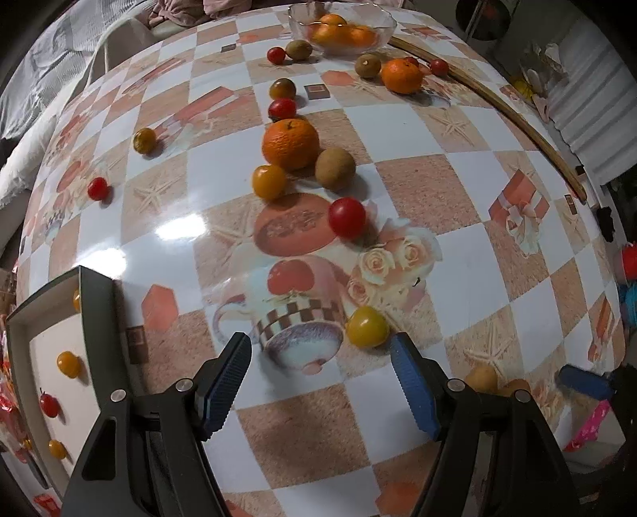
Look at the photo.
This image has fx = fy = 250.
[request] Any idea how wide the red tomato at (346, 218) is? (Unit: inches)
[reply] Somewhere near 1 inch.
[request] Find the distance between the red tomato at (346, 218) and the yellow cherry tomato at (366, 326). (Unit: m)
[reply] ~0.06 metres
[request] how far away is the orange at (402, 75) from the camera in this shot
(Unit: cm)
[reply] About 16 centimetres.
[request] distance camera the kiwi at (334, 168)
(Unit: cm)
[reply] Roughly 13 centimetres from the viewpoint.
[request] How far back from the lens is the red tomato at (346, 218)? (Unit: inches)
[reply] 5 inches, roughly.
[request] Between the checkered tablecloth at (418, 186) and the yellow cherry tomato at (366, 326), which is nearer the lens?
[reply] It looks like the yellow cherry tomato is nearer.
